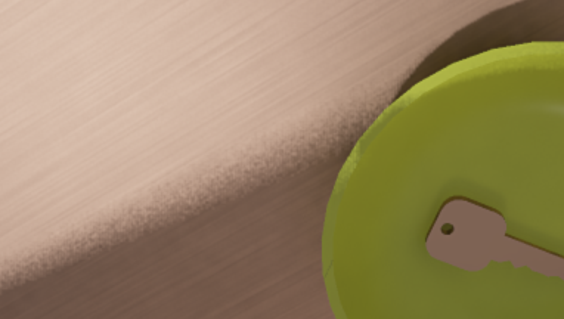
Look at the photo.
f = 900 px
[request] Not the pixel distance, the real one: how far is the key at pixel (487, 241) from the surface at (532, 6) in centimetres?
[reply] roughly 6.9 cm
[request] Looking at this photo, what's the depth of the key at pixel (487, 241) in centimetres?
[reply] roughly 26.4 cm
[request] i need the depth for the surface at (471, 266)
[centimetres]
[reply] roughly 26.8 cm
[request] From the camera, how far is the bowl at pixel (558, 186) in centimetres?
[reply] roughly 26.0 cm
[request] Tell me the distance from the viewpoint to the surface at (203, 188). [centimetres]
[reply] roughly 27.4 cm
